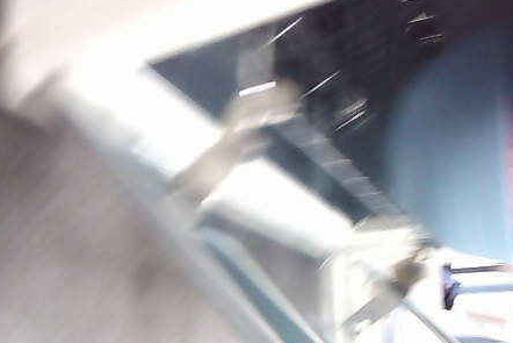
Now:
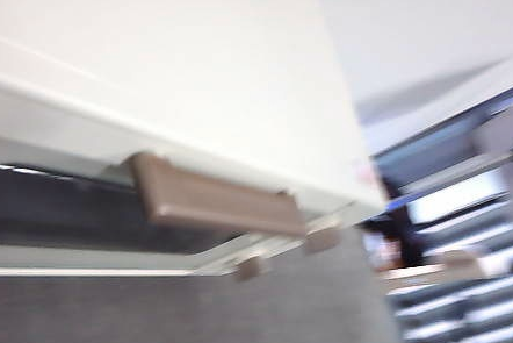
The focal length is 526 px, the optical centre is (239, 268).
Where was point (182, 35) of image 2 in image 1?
out of view
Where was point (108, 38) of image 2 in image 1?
out of view
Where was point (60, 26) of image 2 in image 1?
out of view
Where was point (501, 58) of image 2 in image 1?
out of view
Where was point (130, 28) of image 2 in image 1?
out of view
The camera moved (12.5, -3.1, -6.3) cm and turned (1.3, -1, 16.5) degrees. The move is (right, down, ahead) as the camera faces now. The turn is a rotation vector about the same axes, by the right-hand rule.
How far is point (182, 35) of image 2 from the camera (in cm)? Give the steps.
Match in image 1: out of view, so can't triangulate
Depth by eye ≈ 23.9 cm
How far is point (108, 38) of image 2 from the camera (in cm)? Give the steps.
Match in image 1: out of view, so can't triangulate
Depth by eye ≈ 19.2 cm
